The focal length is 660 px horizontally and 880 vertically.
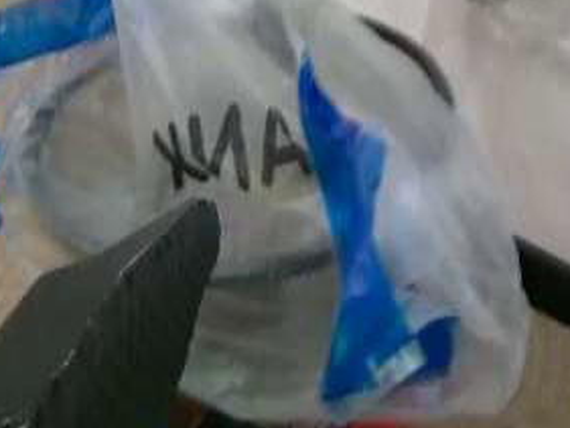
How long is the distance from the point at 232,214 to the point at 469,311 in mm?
107

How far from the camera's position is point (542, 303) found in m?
0.629

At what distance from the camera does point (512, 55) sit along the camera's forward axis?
0.571 m

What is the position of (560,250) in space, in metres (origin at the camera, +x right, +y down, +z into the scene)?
(0.265, 0.027, 0.601)

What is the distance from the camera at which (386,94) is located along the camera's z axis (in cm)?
26.9

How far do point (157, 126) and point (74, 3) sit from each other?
0.493 feet

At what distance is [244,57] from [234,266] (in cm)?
6.8

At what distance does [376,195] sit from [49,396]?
179 millimetres

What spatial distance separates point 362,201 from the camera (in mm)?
246

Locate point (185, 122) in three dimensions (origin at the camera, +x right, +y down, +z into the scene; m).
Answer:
(-0.041, -0.029, 0.298)

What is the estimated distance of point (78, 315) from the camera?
3.51 inches

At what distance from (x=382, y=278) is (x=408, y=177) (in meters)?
0.031

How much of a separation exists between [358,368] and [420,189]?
58 mm

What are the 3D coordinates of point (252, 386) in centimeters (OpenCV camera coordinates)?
(-1.4, 6.1, 32.1)

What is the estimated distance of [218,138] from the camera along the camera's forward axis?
0.293 m

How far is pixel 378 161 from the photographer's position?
0.247 m

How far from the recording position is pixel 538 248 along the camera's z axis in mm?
619

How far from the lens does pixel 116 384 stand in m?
0.092
